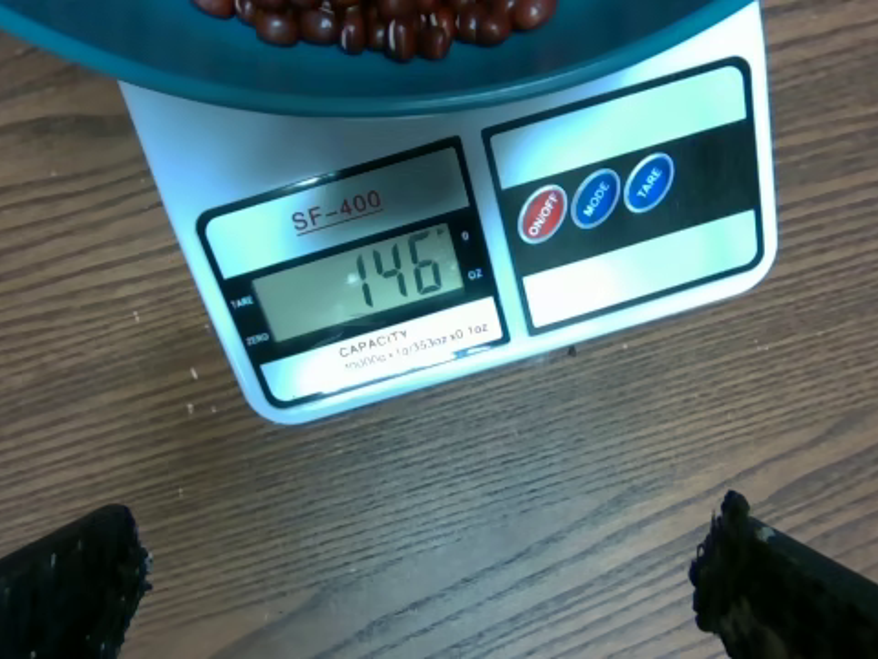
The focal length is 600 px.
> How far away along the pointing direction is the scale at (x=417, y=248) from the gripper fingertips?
3.0 inches.
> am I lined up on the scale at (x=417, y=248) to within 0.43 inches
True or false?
False.
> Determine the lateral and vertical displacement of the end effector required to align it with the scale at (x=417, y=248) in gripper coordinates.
Left: 0.1 inches, up: 0.9 inches.
